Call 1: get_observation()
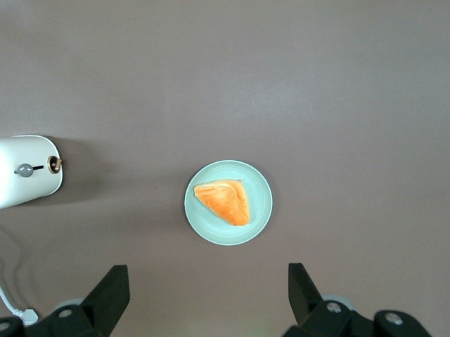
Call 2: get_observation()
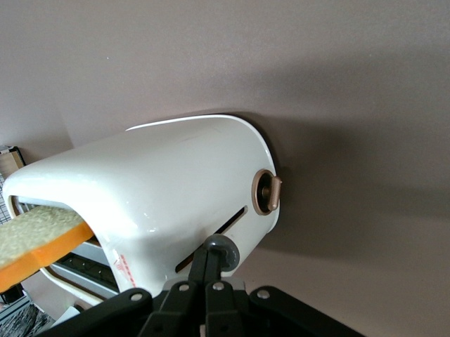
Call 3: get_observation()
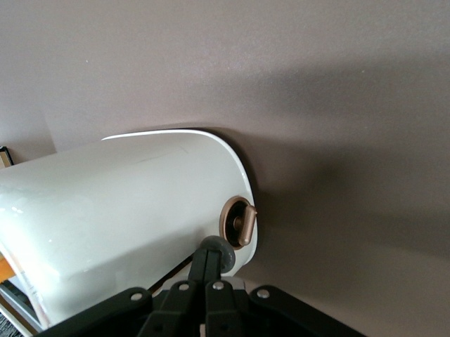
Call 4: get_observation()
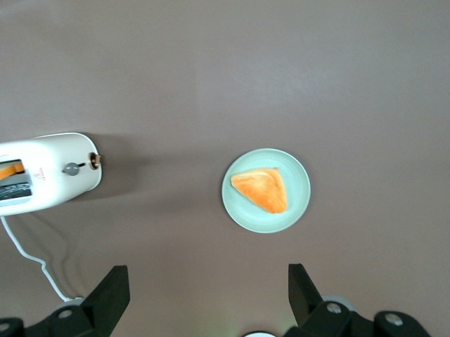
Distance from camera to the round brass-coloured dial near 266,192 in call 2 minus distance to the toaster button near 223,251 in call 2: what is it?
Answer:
Around 7.5 cm, I think.
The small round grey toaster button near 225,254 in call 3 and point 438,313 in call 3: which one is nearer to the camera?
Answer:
The small round grey toaster button near 225,254 in call 3 is closer to the camera.
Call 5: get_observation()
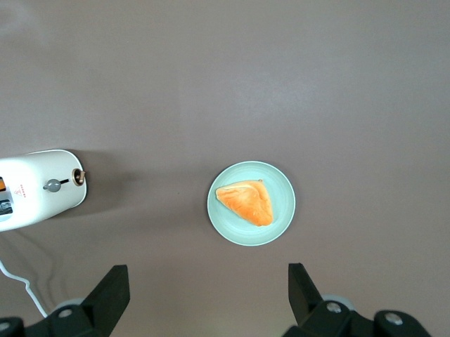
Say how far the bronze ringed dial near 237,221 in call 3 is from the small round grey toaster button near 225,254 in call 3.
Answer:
roughly 4.7 cm
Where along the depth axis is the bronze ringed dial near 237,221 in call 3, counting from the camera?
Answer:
I'd estimate 19.8 cm.
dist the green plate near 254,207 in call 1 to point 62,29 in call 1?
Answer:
Approximately 57.3 cm.
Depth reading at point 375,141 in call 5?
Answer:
About 61.3 cm.
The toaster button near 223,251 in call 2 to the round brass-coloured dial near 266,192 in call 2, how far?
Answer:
Just about 8.7 cm.
